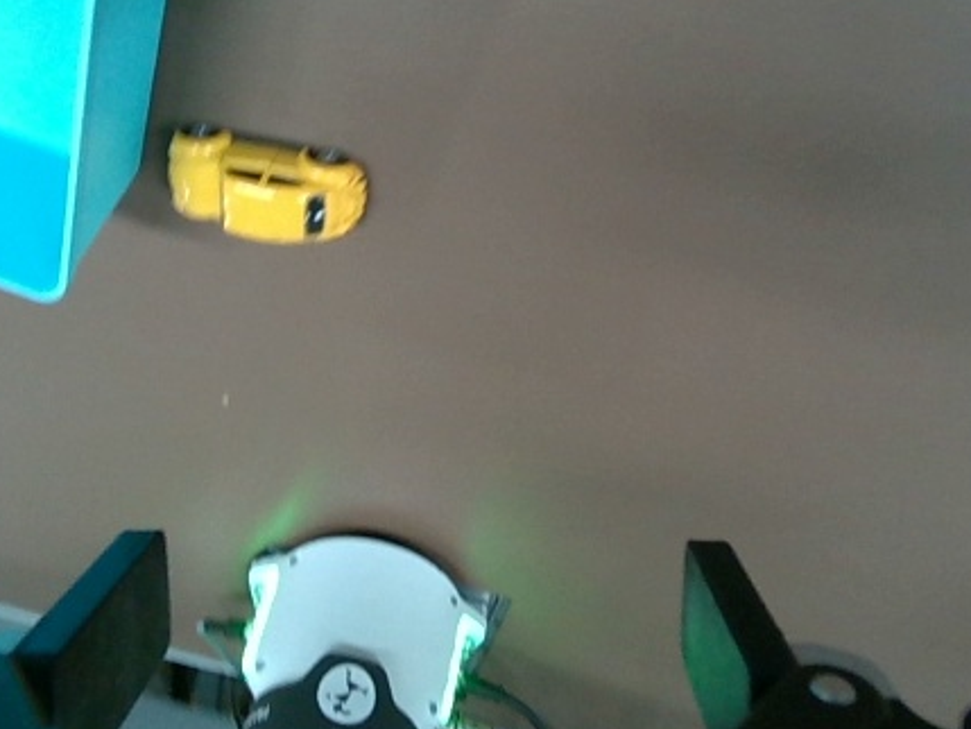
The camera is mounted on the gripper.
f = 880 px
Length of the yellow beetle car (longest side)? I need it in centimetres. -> My estimate is 10.5 centimetres.
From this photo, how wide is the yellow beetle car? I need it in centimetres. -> Probably around 5.0 centimetres.
